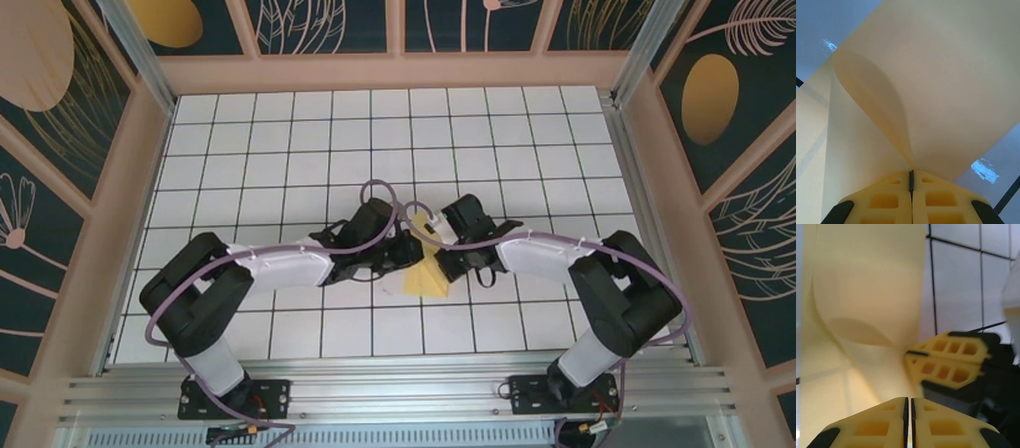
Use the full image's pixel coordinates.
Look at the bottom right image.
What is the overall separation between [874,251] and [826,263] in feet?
0.128

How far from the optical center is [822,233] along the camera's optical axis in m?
0.118

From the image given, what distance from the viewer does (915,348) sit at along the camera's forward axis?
6.26 inches

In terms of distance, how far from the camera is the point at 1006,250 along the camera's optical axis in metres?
0.306

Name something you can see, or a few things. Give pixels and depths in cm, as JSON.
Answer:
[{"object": "sheet", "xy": [865, 308], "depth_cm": 14.2}]

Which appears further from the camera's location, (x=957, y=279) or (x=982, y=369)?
(x=957, y=279)

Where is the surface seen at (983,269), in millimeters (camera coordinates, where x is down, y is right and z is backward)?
(-87, 100, -260)

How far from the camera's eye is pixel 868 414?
0.074m

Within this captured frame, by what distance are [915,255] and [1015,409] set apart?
139 mm

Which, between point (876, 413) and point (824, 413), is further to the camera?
point (824, 413)

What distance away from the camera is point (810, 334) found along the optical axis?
117 mm

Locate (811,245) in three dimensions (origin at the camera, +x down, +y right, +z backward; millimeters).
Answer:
(-53, -57, -114)

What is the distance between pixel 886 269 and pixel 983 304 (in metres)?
0.161

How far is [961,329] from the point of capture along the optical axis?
22.9cm

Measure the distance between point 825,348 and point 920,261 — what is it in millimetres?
112

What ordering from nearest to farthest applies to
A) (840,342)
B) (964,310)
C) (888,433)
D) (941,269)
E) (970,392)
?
(888,433) → (970,392) → (840,342) → (941,269) → (964,310)

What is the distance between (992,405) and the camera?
0.104 meters

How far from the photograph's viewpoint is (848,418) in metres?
0.071
